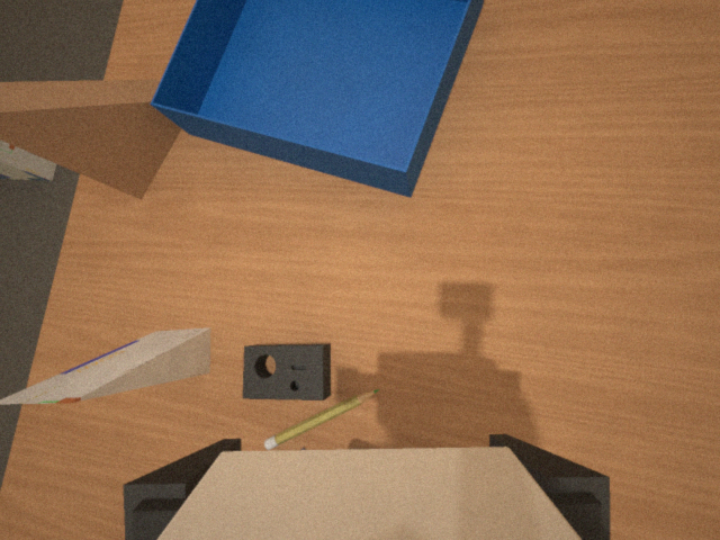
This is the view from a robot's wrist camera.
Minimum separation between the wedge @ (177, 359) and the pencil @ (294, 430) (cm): 9cm
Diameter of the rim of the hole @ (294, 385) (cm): 1cm
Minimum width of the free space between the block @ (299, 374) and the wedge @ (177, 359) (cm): 5cm
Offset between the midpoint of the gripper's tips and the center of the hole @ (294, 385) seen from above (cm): 9cm
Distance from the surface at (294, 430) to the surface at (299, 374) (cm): 5cm
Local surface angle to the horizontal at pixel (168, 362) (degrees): 90°
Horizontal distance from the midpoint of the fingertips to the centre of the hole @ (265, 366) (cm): 12cm
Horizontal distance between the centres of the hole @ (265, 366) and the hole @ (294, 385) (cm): 3cm
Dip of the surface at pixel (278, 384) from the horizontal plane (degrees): 0°
